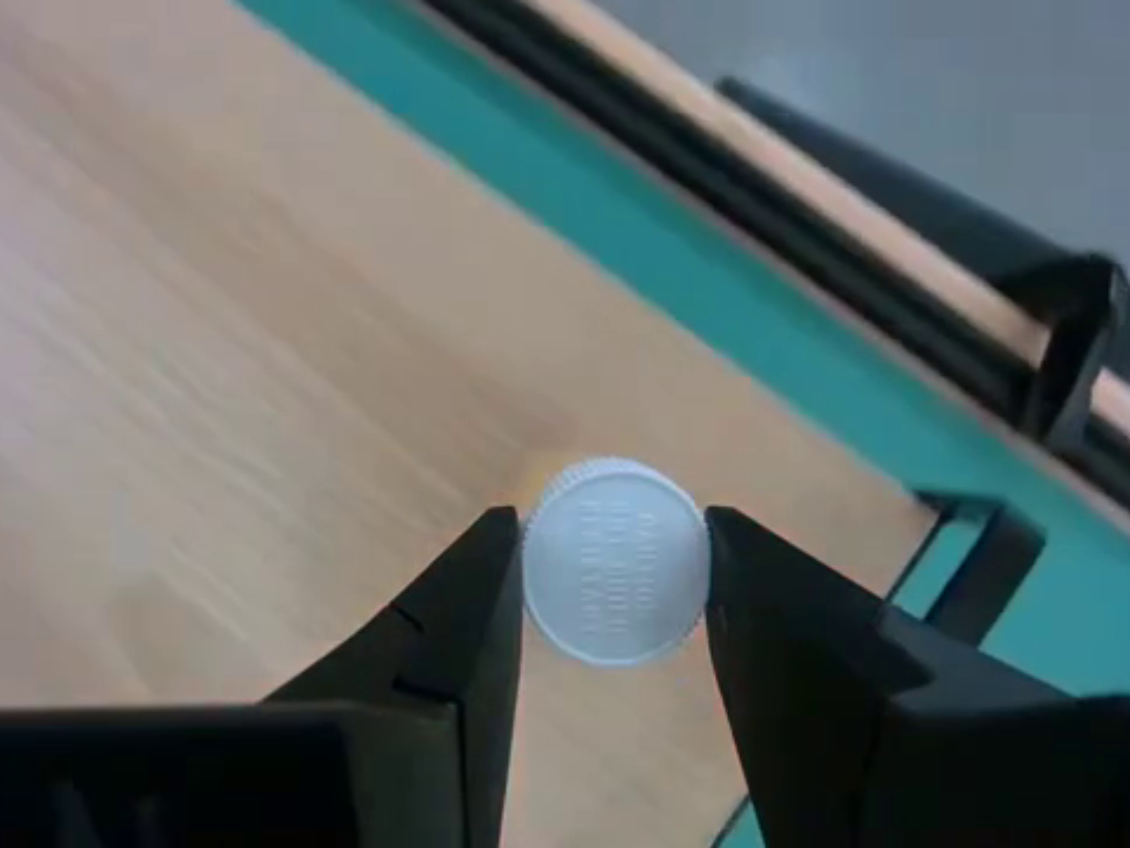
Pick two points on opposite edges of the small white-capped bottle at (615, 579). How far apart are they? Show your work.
Physical size ~ 2.7 cm
Edge pixels: (615, 458), (615, 665)
Size in the image = 665 - 458 = 207 px
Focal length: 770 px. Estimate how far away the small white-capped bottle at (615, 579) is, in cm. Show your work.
Distance = focal length * physical size / size in the image = 770 * 2.7 / 207 = 10.0 cm
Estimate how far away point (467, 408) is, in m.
0.174
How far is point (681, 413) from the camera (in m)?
0.173
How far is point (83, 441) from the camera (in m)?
0.173
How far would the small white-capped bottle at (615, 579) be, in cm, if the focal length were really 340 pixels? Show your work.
Distance = focal length * physical size / size in the image = 340 * 2.7 / 207 = 4.4 cm
